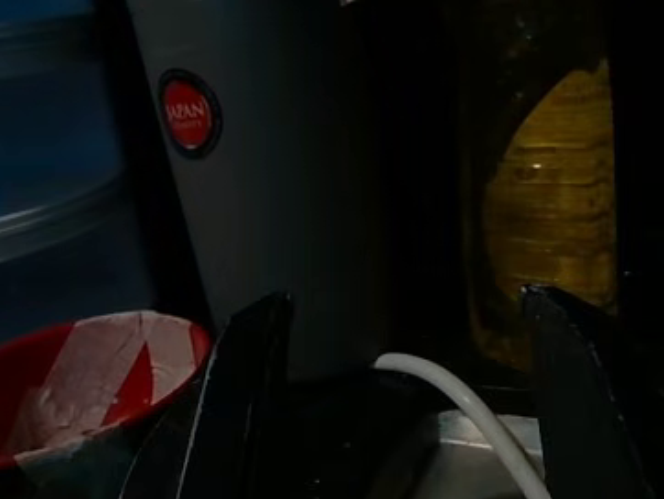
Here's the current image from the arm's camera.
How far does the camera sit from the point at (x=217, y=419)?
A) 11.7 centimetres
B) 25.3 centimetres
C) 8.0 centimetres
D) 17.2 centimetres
C

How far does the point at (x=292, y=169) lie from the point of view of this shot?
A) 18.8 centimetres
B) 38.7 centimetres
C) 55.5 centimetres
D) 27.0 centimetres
B

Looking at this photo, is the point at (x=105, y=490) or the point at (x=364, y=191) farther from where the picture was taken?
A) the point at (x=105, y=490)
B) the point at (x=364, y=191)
B

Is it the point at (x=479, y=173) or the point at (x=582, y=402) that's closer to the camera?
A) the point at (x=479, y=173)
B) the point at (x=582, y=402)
B

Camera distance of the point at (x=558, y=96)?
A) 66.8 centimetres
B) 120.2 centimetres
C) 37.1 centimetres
C

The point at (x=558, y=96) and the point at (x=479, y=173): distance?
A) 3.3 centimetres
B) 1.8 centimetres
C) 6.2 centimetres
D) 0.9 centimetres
C

